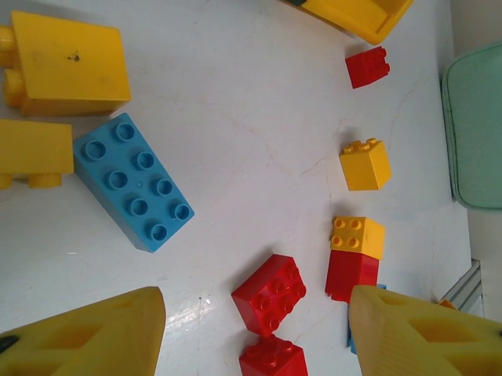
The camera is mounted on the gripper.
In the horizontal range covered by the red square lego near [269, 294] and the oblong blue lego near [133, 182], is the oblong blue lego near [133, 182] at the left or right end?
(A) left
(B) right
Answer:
(A)
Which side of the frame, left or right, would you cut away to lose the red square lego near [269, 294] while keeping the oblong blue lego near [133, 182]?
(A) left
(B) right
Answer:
(B)
